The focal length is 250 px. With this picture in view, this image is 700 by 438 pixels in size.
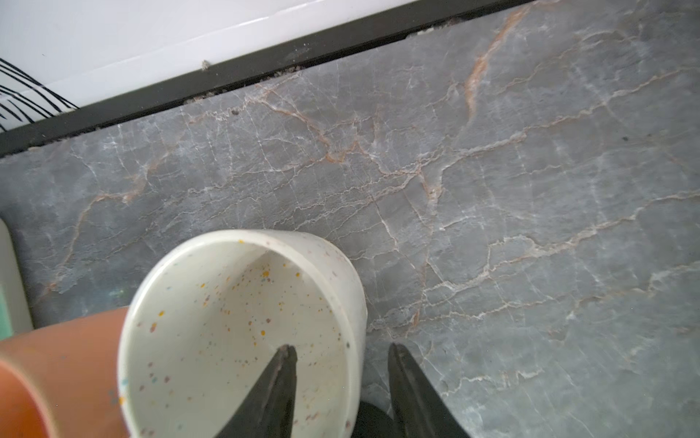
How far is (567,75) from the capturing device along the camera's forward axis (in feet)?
0.530

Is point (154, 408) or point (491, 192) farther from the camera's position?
point (491, 192)

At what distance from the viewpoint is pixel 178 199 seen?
7.70 inches

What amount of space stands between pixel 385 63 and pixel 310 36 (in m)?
0.074

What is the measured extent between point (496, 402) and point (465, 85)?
197mm

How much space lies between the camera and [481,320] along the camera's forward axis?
0.160 metres

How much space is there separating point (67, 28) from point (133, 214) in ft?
0.423

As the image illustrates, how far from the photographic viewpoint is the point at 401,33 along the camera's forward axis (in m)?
0.193

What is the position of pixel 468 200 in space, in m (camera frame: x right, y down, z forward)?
(0.085, -0.011, 0.166)

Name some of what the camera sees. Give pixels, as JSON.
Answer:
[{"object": "white speckled mug", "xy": [226, 325]}]

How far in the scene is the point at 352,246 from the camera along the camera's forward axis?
6.87 inches

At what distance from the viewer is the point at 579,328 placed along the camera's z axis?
152mm

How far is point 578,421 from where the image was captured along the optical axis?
0.491 ft

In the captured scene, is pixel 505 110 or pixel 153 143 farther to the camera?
pixel 153 143

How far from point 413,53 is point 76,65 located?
271mm

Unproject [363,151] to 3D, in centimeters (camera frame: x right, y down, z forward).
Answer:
(1.6, -4.5, 17.7)

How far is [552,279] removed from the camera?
15.6cm

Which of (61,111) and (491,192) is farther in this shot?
(61,111)
